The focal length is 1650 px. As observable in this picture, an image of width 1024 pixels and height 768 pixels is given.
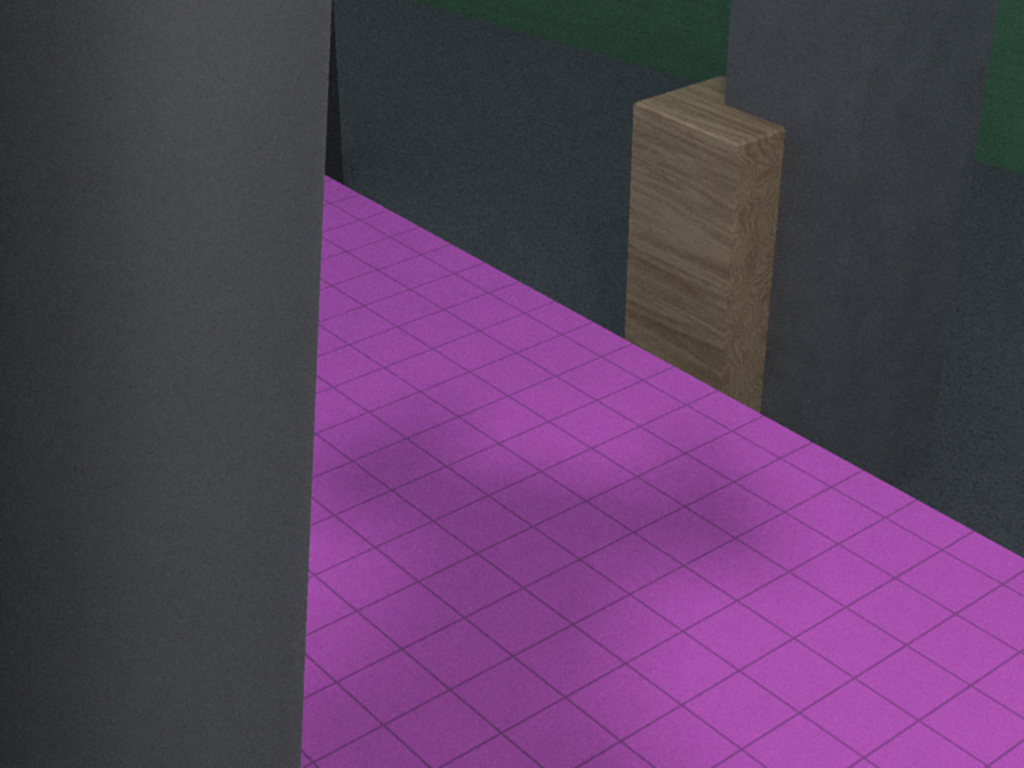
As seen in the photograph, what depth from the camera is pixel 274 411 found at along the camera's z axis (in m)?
0.258

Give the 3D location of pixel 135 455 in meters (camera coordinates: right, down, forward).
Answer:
(-0.056, 0.011, 0.246)

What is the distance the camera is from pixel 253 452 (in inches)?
10.12

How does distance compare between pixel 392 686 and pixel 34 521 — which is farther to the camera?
pixel 392 686

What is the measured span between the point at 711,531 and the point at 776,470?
67mm

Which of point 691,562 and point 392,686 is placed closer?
point 392,686

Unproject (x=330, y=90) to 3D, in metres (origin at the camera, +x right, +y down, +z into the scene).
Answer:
(-0.365, -0.591, 3.331)

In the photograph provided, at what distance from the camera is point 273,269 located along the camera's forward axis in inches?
9.82

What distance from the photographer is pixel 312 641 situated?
0.737 metres

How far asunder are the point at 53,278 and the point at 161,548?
4.5cm

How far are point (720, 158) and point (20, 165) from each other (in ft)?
6.639

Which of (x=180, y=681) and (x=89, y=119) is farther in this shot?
(x=180, y=681)

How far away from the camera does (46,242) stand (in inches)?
9.26

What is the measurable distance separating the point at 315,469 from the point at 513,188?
2.657 metres

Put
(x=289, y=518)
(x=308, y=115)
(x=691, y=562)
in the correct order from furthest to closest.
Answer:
(x=691, y=562) > (x=289, y=518) > (x=308, y=115)

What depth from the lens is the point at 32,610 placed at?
0.256 m

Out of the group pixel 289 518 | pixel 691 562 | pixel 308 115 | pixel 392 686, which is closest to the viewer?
pixel 308 115

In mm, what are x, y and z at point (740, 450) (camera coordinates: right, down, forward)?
(121, 35, 873)

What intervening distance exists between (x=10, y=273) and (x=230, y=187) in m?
0.034

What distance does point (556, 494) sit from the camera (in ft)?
2.747

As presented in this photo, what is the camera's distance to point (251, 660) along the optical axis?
0.886ft

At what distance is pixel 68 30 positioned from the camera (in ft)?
0.738

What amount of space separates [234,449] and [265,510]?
0.046 ft
